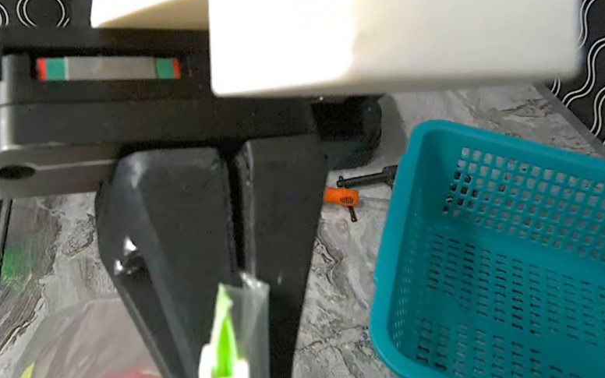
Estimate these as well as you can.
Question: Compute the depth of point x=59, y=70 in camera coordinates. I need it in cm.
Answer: That's 10.1 cm.

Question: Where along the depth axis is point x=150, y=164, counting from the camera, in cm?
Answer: I'd estimate 10.3 cm.

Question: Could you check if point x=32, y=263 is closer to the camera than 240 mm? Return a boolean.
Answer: false

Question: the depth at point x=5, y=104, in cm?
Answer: 9.4 cm from the camera.

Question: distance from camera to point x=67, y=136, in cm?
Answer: About 9.8 cm from the camera.

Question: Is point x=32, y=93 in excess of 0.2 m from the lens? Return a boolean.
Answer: false

